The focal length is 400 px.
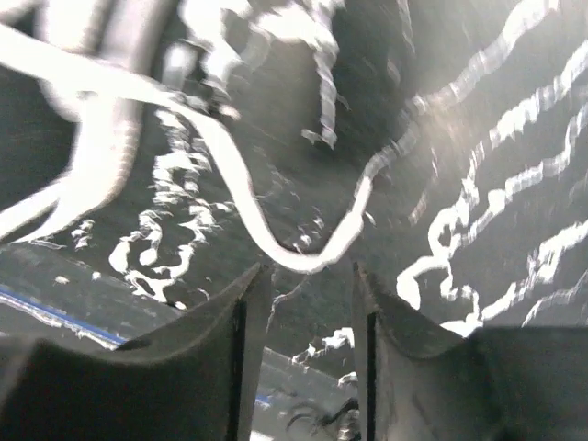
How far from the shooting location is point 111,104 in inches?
5.83

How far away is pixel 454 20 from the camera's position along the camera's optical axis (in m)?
0.13

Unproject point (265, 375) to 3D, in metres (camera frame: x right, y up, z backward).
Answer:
(-0.021, -0.114, -0.295)

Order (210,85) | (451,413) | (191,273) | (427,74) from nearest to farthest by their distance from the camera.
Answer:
(451,413) < (427,74) < (210,85) < (191,273)

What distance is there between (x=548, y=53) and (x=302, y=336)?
0.20 m

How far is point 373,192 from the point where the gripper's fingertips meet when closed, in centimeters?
5.5

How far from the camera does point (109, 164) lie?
176 mm

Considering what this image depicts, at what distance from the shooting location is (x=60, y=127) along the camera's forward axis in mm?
134

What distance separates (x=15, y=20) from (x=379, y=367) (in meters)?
0.12

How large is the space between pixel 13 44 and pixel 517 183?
179 millimetres

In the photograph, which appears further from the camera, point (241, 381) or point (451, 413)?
point (241, 381)

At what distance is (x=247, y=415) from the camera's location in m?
0.11

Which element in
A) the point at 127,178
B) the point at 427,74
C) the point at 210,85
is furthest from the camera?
the point at 127,178

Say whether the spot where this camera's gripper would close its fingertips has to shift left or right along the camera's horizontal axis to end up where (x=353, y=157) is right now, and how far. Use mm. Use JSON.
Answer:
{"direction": "right", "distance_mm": 20}

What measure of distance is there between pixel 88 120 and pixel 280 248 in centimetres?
10.7

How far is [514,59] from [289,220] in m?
0.12

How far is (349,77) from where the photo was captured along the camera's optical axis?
5.98 inches

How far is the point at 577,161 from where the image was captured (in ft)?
0.50

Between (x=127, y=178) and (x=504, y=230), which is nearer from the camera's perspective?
(x=504, y=230)

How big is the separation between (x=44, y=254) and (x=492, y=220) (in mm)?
258

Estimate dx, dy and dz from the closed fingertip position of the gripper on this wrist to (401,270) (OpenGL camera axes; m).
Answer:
(0.051, -0.007, -0.057)

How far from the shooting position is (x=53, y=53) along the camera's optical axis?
0.12 m

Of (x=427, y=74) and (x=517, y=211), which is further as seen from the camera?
(x=517, y=211)

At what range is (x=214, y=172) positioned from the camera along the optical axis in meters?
0.19

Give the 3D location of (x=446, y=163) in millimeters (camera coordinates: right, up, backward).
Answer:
(65, 24, -165)

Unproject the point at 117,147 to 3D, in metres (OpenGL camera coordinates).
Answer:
(-0.075, 0.031, -0.178)

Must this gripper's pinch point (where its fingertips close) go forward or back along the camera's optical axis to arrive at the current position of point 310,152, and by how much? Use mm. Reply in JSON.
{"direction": "forward", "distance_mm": 26}
